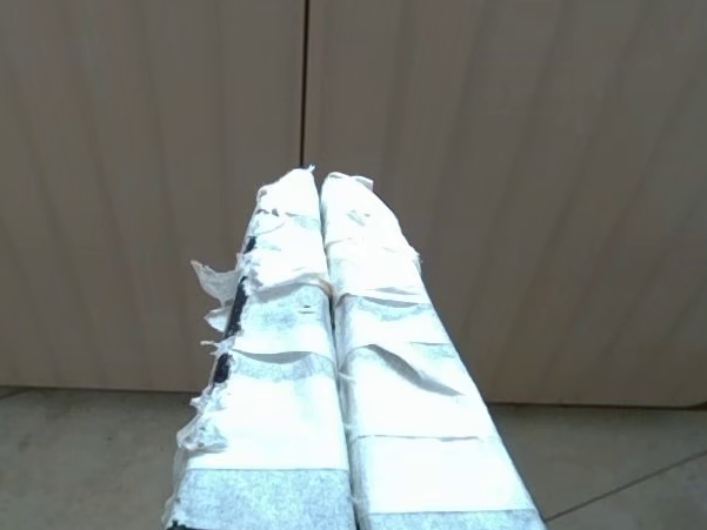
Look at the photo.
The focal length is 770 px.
[request] The surface at (600,132) vs the surface at (118,429): is the first one farther from the camera?
[reply] no
[request] Measure how far the surface at (426,32) and the surface at (118,429) are from each other. Roughly is fine. Answer in a sentence.
[reply] The real-world distance between the surface at (426,32) and the surface at (118,429) is approximately 56 centimeters.
[request] The surface at (79,500) or the surface at (426,32): which one is farther away from the camera? Answer in a sentence.
[reply] Of the surface at (79,500) and the surface at (426,32), the one with the larger depth is the surface at (79,500).
